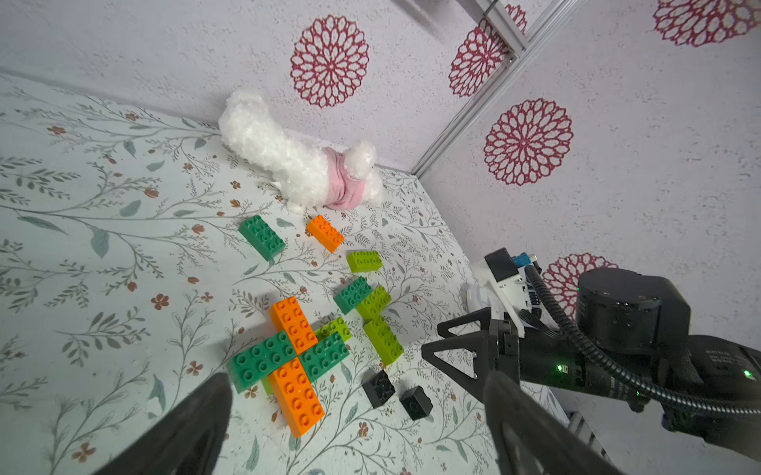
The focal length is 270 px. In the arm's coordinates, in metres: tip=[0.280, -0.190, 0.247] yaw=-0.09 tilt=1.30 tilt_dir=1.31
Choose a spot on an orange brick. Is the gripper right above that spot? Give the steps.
Orange brick: pixel (289, 381)
Spot straight below the gripper: (219, 465)
Offset right in the image ≈ 0.043 m
Offset up in the image ≈ 0.068 m
Image right, in the arm's axes = (cos(yaw), sin(yaw)) = (cos(-0.09), sin(-0.09)) = (0.996, -0.090)
Image up, in the arm's axes = (-sin(yaw), cos(yaw)) = (0.090, 0.996)
Move = offset right × image right + offset up × image up = 0.043 × (0.996, -0.090) + 0.068 × (0.090, 0.996) = (0.049, 0.064) m
New position = tip + move = (0.280, -0.190) + (0.049, 0.064) = (0.329, -0.126) m
Distance to move = √(0.049² + 0.064²) = 0.081 m
Lined up (within 0.02 m)? 0.081 ≥ 0.02, so no
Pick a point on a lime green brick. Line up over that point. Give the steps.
Lime green brick: pixel (379, 332)
Spot straight below the gripper: (219, 465)
Offset right in the image ≈ 0.174 m
Offset up in the image ≈ 0.159 m
Image right, in the arm's axes = (cos(yaw), sin(yaw)) = (cos(-0.09), sin(-0.09)) = (0.996, -0.090)
Image up, in the arm's axes = (-sin(yaw), cos(yaw)) = (0.090, 0.996)
Move = offset right × image right + offset up × image up = 0.174 × (0.996, -0.090) + 0.159 × (0.090, 0.996) = (0.188, 0.143) m
New position = tip + move = (0.280, -0.190) + (0.188, 0.143) = (0.468, -0.047) m
Distance to move = √(0.188² + 0.143²) = 0.236 m
Lined up to begin with (within 0.02 m)? 0.236 ≥ 0.02, so no
